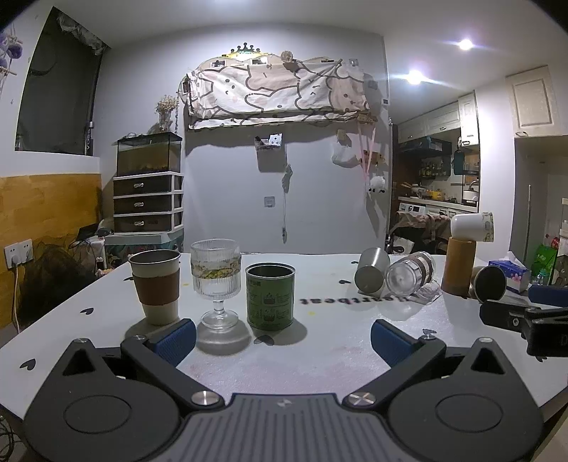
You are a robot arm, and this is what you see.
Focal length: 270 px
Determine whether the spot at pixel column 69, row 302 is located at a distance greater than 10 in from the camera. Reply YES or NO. YES
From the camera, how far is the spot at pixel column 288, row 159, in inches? 49.4 in
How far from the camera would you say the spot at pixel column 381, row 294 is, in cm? 49.1 cm
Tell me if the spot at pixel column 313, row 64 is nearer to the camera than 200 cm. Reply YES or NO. YES
